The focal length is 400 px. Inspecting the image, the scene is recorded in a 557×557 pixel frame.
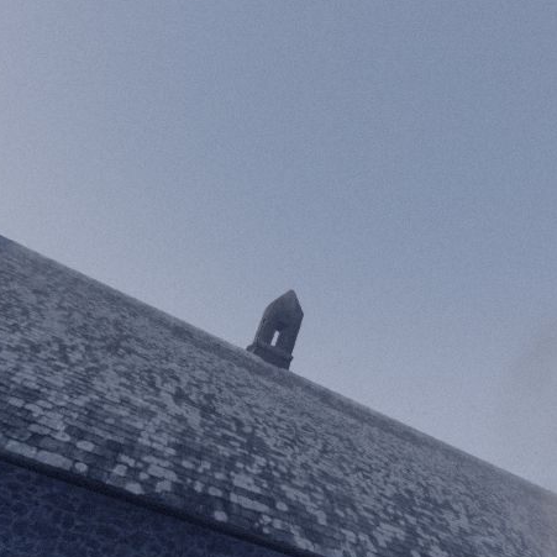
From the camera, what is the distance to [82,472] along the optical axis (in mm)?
7899

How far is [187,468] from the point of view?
943 centimetres

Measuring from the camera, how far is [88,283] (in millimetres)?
15568

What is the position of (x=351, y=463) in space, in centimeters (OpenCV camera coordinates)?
(260, 668, 1371)

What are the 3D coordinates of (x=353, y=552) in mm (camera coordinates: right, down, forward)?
(1928, 7069, 9720)

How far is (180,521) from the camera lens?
837cm

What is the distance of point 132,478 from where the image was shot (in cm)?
839

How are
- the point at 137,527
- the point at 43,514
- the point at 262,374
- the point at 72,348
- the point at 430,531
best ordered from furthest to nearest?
the point at 262,374 > the point at 430,531 > the point at 72,348 > the point at 137,527 > the point at 43,514

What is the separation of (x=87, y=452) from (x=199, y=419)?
11.6 ft

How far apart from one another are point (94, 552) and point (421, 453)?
14570 millimetres

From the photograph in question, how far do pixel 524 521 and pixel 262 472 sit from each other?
13469 millimetres

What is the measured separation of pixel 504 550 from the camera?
1349 cm

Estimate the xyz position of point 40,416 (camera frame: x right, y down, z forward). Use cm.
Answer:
(-526, 310, 864)

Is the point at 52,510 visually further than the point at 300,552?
No

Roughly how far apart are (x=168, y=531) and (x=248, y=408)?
18.3 ft

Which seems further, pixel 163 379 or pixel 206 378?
pixel 206 378

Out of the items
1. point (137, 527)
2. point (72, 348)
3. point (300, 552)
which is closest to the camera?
point (137, 527)

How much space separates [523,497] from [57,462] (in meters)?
21.3

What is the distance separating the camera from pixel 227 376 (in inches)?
586

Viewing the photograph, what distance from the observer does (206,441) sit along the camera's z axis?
420 inches

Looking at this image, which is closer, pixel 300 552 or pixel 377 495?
pixel 300 552

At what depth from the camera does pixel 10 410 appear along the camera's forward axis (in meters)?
8.40

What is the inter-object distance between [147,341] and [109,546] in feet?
23.5
